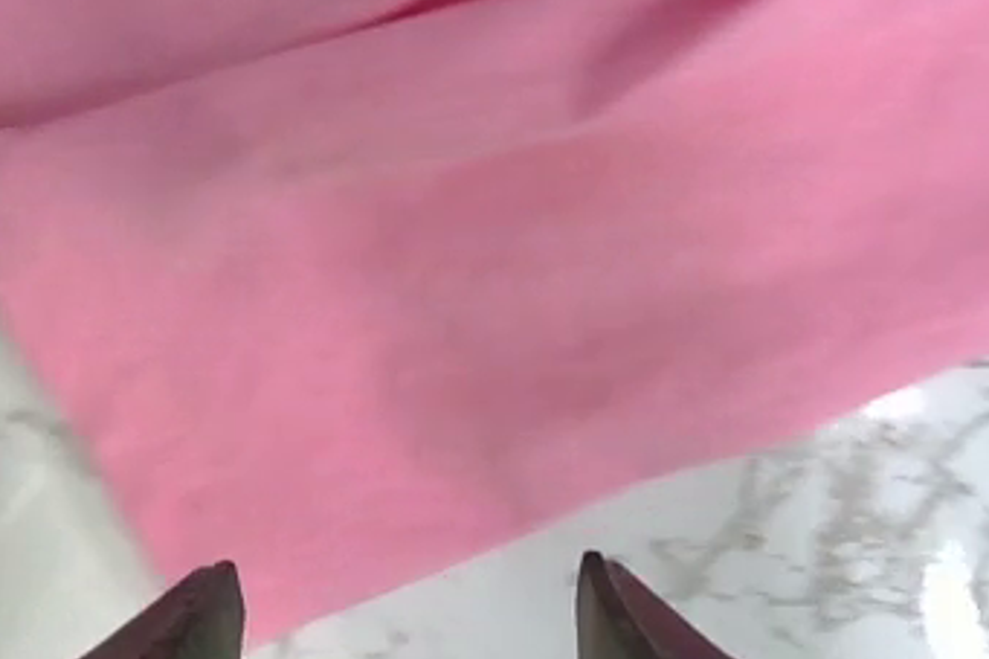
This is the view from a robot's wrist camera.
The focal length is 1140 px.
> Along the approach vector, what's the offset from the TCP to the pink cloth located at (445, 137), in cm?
11.5
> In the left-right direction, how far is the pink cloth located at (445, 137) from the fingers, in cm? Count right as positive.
+0.8
